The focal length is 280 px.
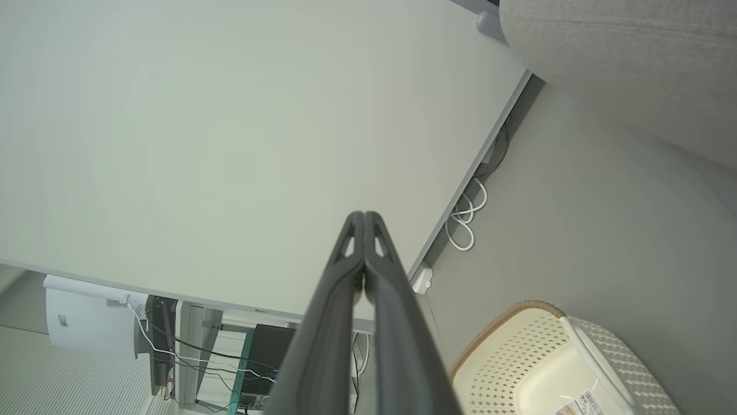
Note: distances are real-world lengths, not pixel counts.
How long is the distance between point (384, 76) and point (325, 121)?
6.30 inches

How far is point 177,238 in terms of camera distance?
2.417 feet

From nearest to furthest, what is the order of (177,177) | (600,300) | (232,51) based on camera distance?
(600,300)
(232,51)
(177,177)

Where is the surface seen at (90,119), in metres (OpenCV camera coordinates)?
(-0.576, -0.180, 0.563)

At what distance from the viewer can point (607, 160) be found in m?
0.48

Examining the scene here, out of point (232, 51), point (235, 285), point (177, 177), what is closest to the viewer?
point (232, 51)

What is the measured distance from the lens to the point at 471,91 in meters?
0.63

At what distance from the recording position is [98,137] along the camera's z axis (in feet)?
1.92

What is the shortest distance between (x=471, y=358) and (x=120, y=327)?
39.12 inches

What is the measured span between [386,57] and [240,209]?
0.50m

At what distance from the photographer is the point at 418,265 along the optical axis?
0.89m

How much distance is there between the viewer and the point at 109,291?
30.92 inches

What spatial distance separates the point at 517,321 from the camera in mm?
426

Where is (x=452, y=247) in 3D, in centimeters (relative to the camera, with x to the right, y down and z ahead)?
(26.2, 12.8, 85.4)

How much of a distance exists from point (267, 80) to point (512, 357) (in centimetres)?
69.9

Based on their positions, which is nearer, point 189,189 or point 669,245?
point 669,245

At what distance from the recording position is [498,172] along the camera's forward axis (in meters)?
0.75

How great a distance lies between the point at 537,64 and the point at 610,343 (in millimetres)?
356

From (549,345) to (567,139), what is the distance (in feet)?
1.32

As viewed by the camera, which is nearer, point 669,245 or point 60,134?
point 669,245

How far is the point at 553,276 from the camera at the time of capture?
0.53 meters

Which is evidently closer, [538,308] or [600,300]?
[538,308]

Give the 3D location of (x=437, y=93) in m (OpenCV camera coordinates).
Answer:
(0.160, -0.251, 0.626)
